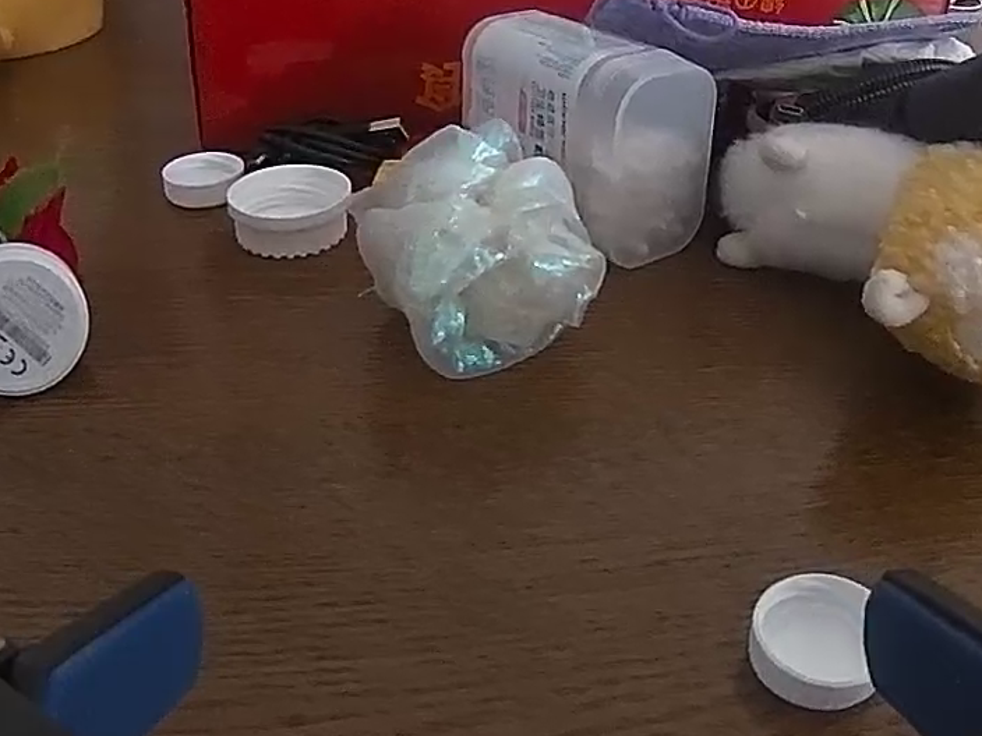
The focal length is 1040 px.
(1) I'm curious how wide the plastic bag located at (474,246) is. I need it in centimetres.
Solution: 5.6 centimetres
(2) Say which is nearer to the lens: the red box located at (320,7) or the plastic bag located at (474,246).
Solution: The plastic bag
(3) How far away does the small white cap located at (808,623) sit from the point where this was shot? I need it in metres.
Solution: 0.198 metres
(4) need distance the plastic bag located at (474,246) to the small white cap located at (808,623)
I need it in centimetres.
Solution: 11.7 centimetres
